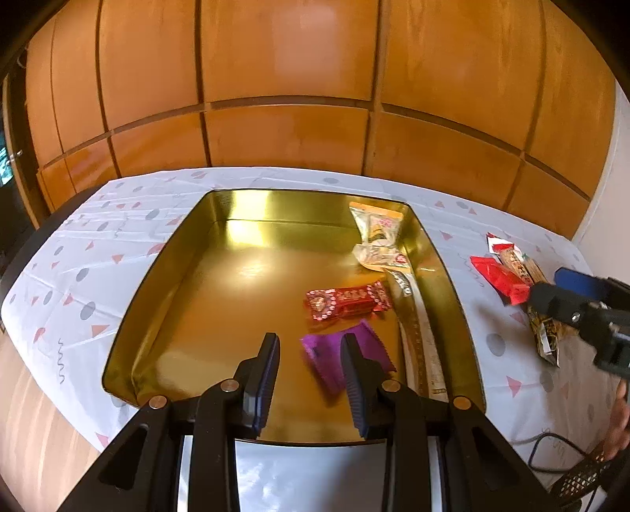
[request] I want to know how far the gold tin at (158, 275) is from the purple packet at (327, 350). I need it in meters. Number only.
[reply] 0.175
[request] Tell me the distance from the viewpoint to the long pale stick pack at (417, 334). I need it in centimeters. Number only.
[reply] 19.7
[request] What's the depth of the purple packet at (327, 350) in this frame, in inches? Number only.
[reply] 7.2
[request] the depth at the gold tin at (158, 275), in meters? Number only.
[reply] 0.206
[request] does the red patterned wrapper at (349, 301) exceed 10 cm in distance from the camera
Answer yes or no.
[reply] yes
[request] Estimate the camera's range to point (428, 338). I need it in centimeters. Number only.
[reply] 19.7
